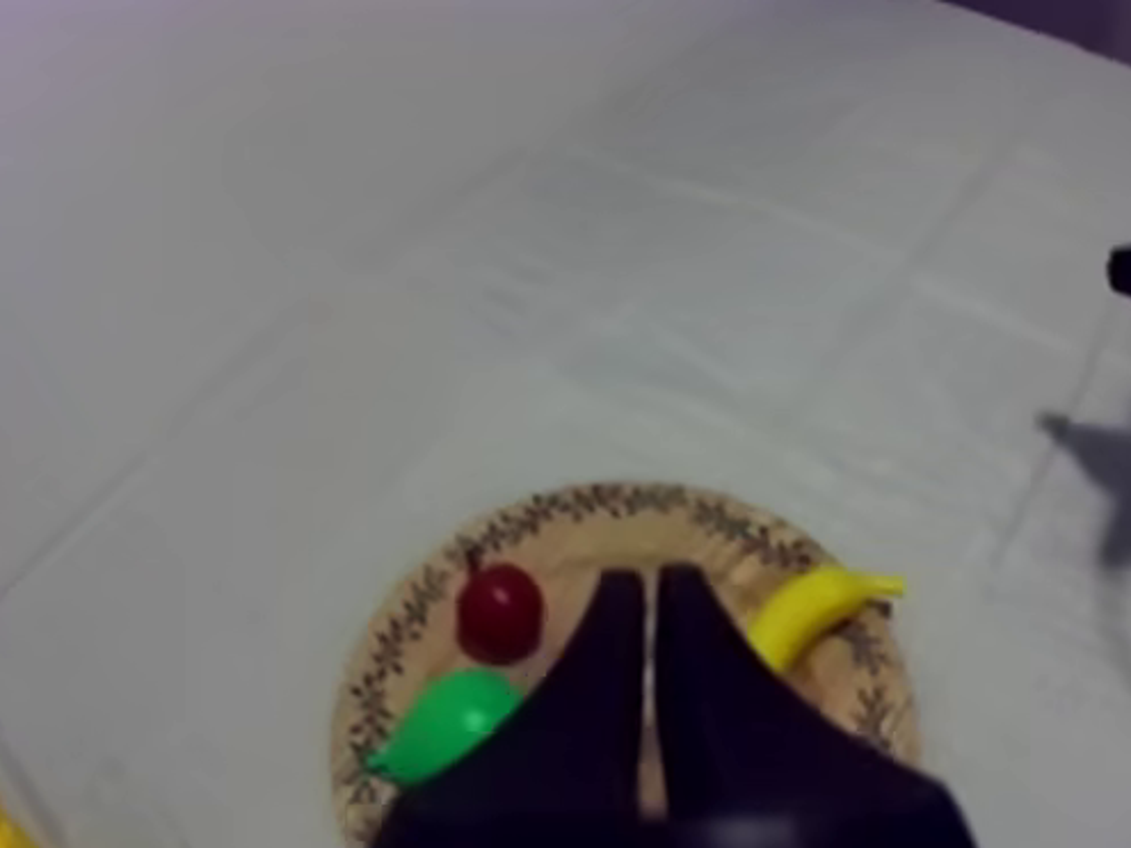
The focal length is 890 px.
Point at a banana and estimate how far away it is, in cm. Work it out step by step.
Pixel: (819, 611)
Edge pixels: (802, 575), (837, 626)
Size in pixels = √((837 − 802)² + (626 − 575)²) = 62 px
Real size ≈ 3.6 cm
Distance from the camera = focal length × real size / size in pixels = 890 × 3.6 / 62 = 51.7 cm
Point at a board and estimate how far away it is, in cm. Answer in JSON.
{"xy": [624, 501], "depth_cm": 58.7}
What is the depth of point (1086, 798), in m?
0.42
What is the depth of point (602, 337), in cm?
69.4
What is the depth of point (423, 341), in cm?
70.6
